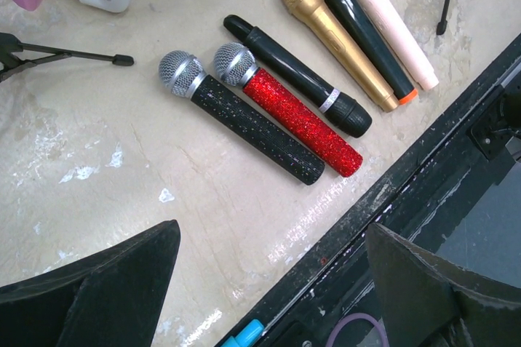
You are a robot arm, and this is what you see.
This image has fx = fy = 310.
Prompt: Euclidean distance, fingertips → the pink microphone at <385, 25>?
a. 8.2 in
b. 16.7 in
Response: b. 16.7 in

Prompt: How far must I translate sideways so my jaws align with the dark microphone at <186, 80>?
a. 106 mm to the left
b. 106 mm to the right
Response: a. 106 mm to the left

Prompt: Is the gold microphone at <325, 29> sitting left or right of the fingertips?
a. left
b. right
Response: b. right

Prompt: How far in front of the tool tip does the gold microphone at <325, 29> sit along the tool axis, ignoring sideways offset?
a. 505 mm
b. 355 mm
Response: b. 355 mm

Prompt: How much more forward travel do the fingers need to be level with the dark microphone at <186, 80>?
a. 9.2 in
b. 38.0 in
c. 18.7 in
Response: a. 9.2 in

